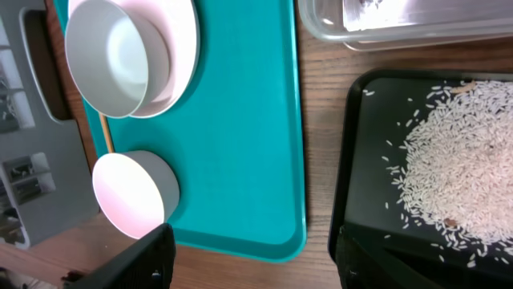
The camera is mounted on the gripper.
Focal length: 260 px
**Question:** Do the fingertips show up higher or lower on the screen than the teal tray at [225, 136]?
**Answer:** lower

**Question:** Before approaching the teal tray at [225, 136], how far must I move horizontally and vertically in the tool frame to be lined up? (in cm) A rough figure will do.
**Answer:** left by 3 cm / down by 5 cm

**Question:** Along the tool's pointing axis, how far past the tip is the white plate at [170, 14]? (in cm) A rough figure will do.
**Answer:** approximately 23 cm

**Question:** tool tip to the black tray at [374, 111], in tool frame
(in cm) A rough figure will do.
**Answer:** right by 11 cm / up by 0 cm / forward by 15 cm

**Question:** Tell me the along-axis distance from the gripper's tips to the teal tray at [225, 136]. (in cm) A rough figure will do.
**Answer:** approximately 21 cm

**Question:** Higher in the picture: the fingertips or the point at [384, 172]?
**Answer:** the point at [384, 172]

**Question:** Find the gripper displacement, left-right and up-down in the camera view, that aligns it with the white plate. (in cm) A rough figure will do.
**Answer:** left by 9 cm / up by 8 cm

